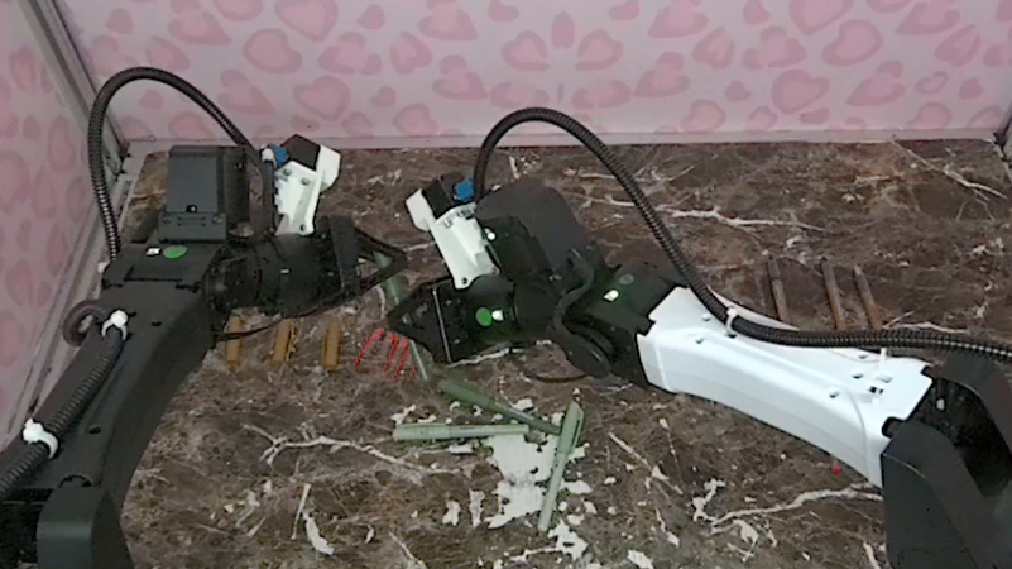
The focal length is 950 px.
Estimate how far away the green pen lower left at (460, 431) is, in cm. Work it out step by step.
Physical size ≈ 13.7 cm
Endpoints: (393, 431), (527, 431)
Apparent size = 527 − 393 = 134 px
Distance = focal length × physical size ÷ apparent size = 950 × 13.7 ÷ 134 = 97.1 cm
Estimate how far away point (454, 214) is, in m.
0.766
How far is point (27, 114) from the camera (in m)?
1.085
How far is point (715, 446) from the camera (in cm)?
95.4
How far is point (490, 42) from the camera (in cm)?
115.1
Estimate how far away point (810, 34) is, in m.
1.152
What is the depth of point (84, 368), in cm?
53.8
